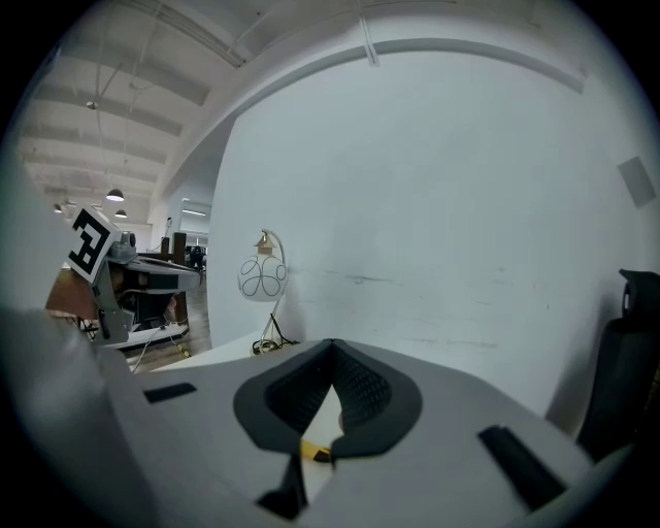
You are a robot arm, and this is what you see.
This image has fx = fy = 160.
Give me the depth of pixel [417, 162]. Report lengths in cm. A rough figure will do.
37 centimeters
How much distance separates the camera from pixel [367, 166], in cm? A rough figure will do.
43 centimeters
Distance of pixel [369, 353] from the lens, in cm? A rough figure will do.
9 centimeters
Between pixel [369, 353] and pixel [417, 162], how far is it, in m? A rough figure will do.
0.50 meters
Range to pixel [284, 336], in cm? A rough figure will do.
57 centimeters
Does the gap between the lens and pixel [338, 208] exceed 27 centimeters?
Yes
